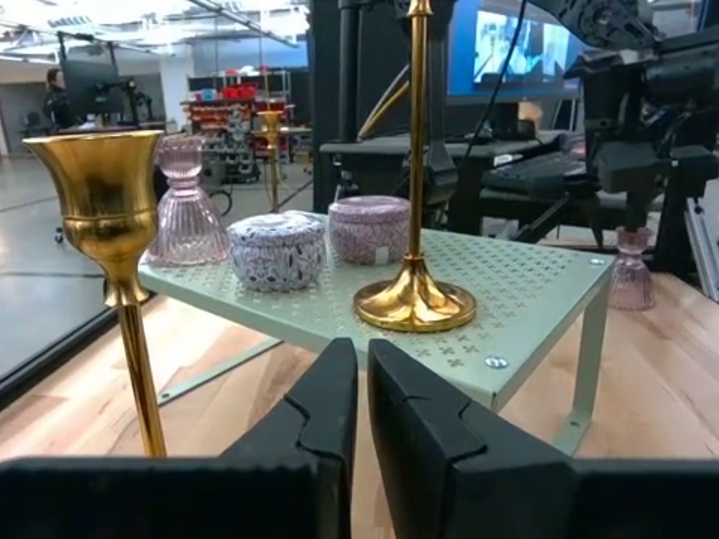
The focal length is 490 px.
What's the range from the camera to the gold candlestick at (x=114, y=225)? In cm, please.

~12.4 cm

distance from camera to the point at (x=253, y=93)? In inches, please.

~159.9 in

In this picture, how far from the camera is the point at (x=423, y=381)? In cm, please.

~8.3 cm

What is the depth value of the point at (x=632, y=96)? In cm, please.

~53.0 cm

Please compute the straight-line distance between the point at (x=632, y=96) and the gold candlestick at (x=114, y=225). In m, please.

~0.562 m

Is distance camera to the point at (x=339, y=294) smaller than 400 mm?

Yep

